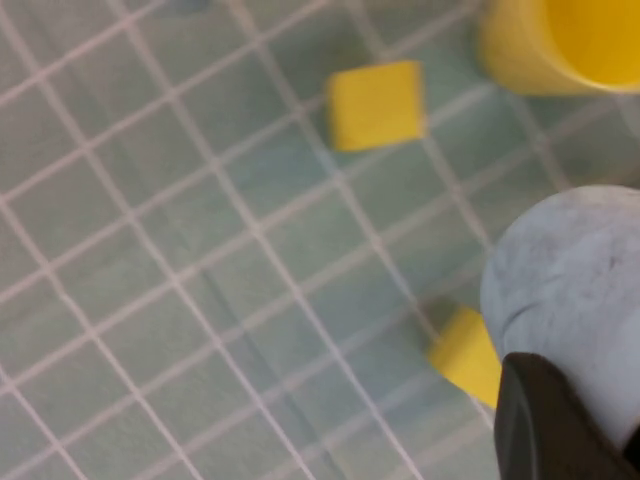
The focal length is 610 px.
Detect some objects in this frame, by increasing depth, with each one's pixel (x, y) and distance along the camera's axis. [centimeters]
yellow cup: [532, 47]; 23.2 cm
yellow cube: [375, 106]; 27.0 cm

